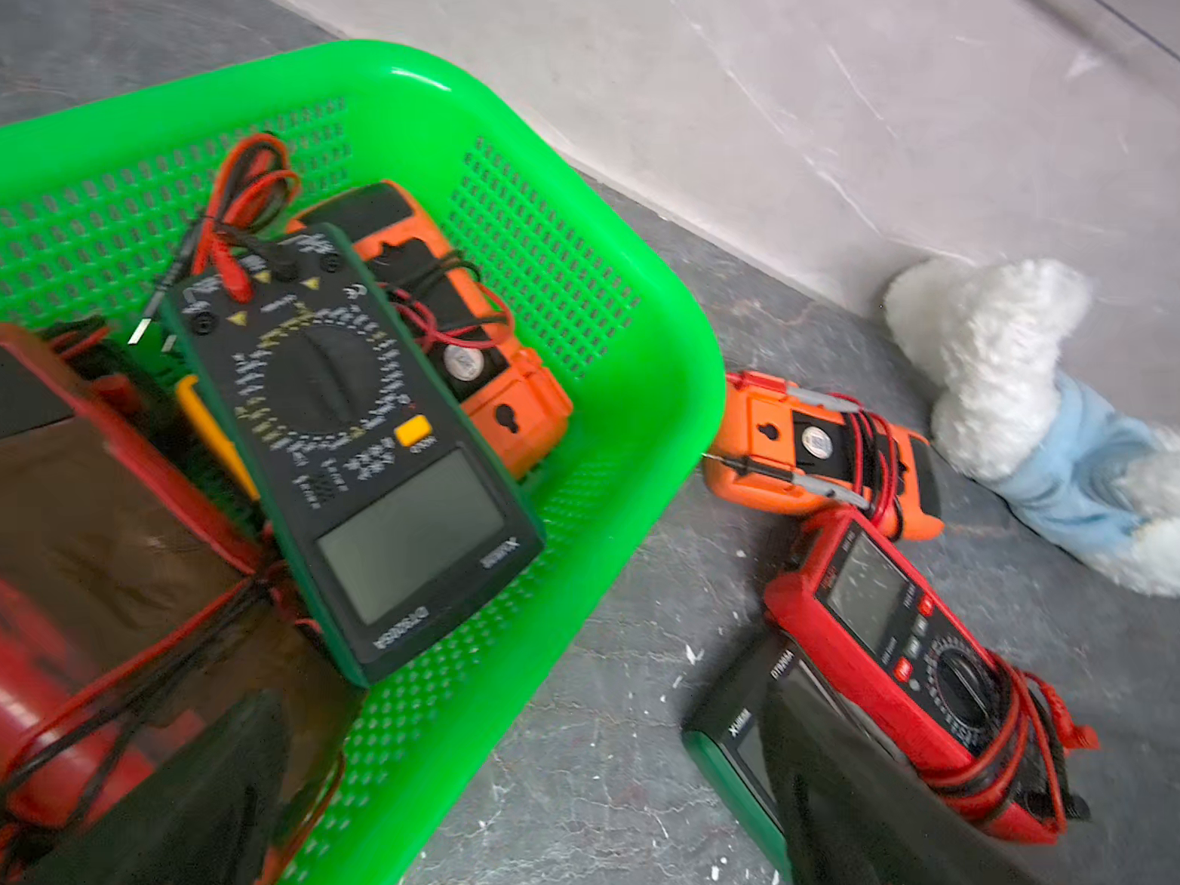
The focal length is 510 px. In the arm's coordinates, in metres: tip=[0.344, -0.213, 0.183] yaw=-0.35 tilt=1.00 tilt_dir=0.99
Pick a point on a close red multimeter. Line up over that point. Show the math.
Close red multimeter: pixel (984, 737)
Spot straight below the gripper: (443, 719)
Offset right in the image ≈ 0.300 m
Offset up in the image ≈ -0.010 m
Image right, in the arm's axes = (cos(yaw), sin(yaw)) = (cos(-0.35), sin(-0.35)) = (0.939, -0.343)
Image up, in the arm's axes = (-sin(yaw), cos(yaw)) = (0.343, 0.939)
Move = offset right · image right + offset up · image up = 0.300 · (0.939, -0.343) + (-0.010) · (0.343, 0.939) = (0.278, -0.112) m
New position = tip + move = (0.344, -0.213) + (0.278, -0.112) = (0.622, -0.325) m
Length of the move = √(0.278² + (-0.112)²) = 0.300 m
Lined up to begin with (within 0.02 m)? 0.300 ≥ 0.02, so no
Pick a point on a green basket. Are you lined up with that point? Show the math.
Green basket: pixel (23, 224)
Spot straight below the gripper: (443, 719)
Offset right in the image ≈ -0.170 m
Offset up in the image ≈ 0.156 m
Image right, in the arm's axes = (cos(yaw), sin(yaw)) = (cos(-0.35), sin(-0.35)) = (0.939, -0.343)
Image up, in the arm's axes = (-sin(yaw), cos(yaw)) = (0.343, 0.939)
Move = offset right · image right + offset up · image up = -0.170 · (0.939, -0.343) + 0.156 · (0.343, 0.939) = (-0.106, 0.205) m
New position = tip + move = (0.344, -0.213) + (-0.106, 0.205) = (0.238, -0.008) m
Length of the move = √((-0.106)² + 0.205²) = 0.231 m
Lined up (within 0.02 m)? 0.231 ≥ 0.02, so no
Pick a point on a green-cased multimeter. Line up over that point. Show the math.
Green-cased multimeter: pixel (406, 526)
Spot straight below the gripper: (443, 719)
Offset right in the image ≈ -0.016 m
Offset up in the image ≈ 0.060 m
Image right, in the arm's axes = (cos(yaw), sin(yaw)) = (cos(-0.35), sin(-0.35)) = (0.939, -0.343)
Image up, in the arm's axes = (-sin(yaw), cos(yaw)) = (0.343, 0.939)
Move = offset right · image right + offset up · image up = -0.016 · (0.939, -0.343) + 0.060 · (0.343, 0.939) = (0.006, 0.062) m
New position = tip + move = (0.344, -0.213) + (0.006, 0.062) = (0.350, -0.151) m
Length of the move = √(0.006² + 0.062²) = 0.062 m
Lined up to begin with (within 0.02 m)? 0.062 ≥ 0.02, so no
